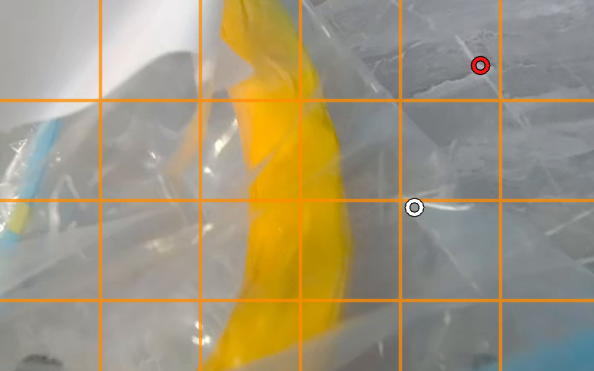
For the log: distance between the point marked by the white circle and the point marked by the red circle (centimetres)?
~6.3 centimeters

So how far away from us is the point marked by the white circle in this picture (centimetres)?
~19.3 centimeters

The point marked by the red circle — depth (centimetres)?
~20.5 centimeters

